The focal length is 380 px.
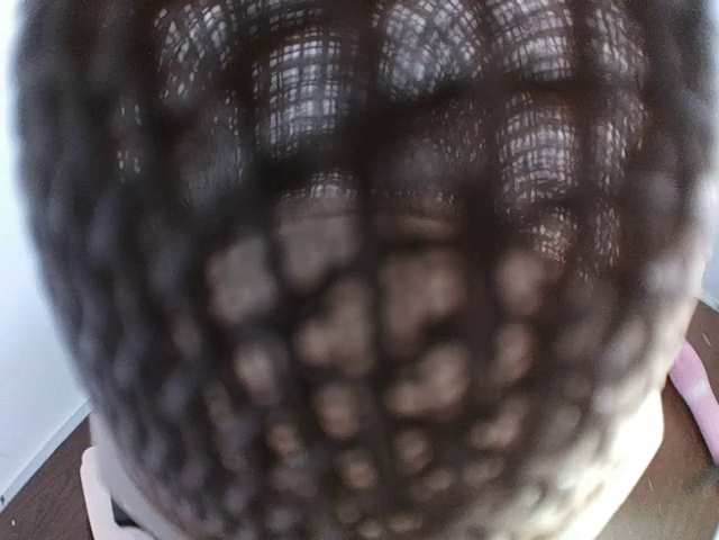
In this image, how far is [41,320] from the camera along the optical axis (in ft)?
1.085

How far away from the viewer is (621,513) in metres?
0.277

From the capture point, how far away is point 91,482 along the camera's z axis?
7.27 inches

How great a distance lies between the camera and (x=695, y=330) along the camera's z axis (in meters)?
0.378

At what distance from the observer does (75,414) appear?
40.1 centimetres

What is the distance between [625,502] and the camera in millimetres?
283

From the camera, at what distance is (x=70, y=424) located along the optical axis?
0.393 m
